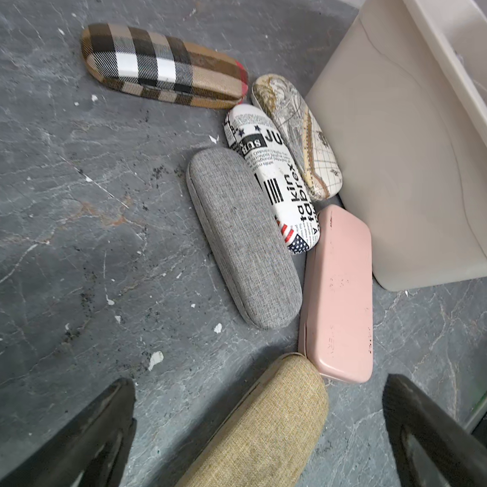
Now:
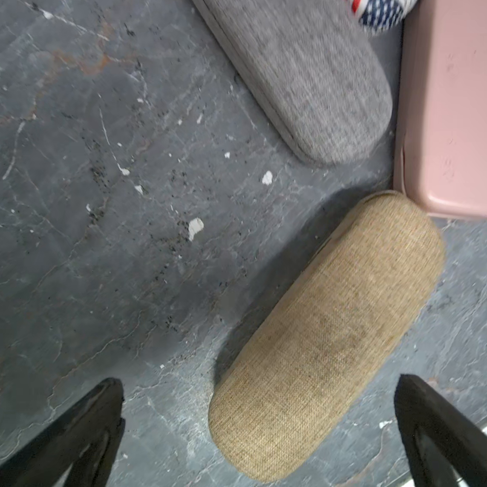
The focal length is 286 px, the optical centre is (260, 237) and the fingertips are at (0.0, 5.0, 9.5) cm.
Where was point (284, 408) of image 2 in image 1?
out of view
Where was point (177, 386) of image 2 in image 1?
out of view
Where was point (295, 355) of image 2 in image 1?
[228, 483]
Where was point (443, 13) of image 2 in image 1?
[328, 257]
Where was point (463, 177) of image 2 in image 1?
[338, 350]
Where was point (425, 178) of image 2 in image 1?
[318, 348]
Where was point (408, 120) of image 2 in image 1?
[309, 309]
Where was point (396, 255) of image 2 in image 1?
[302, 400]
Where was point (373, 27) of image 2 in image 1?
[293, 253]
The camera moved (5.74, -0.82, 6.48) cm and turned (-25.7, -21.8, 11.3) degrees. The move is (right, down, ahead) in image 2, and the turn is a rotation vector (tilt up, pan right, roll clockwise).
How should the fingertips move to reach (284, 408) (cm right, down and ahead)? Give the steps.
In image 1: out of view, so can't triangulate
Estimated depth ≈ 14.2 cm
Right of the camera ≈ 1.2 cm
Down from the camera ≈ 8.0 cm
Offset = (right, down, depth) − fingertips = (1.2, 8.0, 14.2) − (0.0, 5.0, 9.5) = (1.2, 3.0, 4.7) cm
Between the fingers? no
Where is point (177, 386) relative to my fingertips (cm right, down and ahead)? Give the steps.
In image 1: out of view, so can't triangulate
Estimated depth ≈ 17.0 cm
Right of the camera ≈ -5.0 cm
Down from the camera ≈ 8.3 cm
Offset = (right, down, depth) − fingertips = (-5.0, 8.3, 17.0) − (0.0, 5.0, 9.5) = (-5.0, 3.3, 7.5) cm
Between the fingers? no
